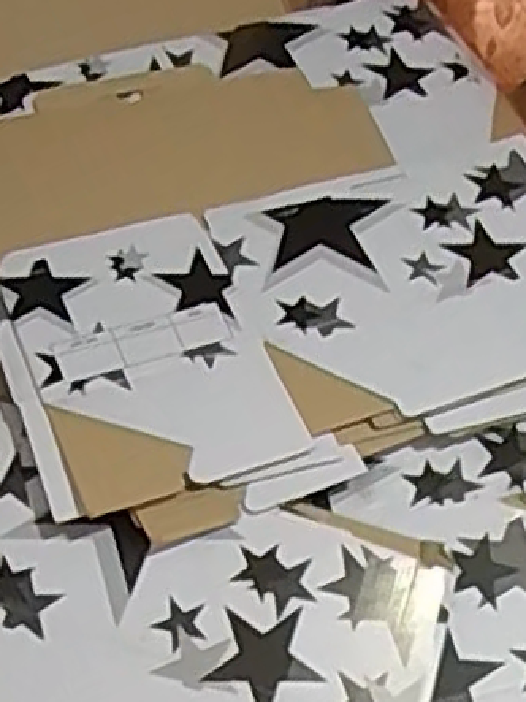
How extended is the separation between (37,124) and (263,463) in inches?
13.16

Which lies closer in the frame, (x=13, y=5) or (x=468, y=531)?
(x=468, y=531)

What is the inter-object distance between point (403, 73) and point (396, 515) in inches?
16.30

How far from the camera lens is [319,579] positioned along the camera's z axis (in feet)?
1.976

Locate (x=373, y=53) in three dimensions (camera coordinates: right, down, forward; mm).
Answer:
(96, -256, 901)

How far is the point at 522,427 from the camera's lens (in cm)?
70.1

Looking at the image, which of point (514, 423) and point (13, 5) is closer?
point (514, 423)

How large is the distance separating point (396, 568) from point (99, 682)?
180mm

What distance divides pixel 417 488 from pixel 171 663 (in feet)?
0.649

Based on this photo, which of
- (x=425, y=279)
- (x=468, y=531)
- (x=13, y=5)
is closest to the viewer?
(x=468, y=531)

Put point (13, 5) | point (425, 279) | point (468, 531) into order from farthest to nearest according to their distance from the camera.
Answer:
1. point (13, 5)
2. point (425, 279)
3. point (468, 531)

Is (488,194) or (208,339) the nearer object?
(208,339)

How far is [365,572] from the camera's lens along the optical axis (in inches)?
23.87

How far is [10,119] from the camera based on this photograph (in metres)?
0.789

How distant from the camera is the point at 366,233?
2.470 ft

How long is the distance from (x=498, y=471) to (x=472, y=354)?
0.261ft

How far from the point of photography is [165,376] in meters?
0.659

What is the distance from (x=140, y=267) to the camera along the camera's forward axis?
0.712 meters

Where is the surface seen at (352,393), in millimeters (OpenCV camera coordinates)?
(58, 28, 668)

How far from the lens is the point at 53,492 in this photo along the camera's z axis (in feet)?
2.016

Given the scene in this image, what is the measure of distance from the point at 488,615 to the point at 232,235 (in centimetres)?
30.8

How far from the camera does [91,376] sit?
0.651 meters

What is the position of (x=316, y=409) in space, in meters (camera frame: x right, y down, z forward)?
(0.034, 0.037, 0.657)
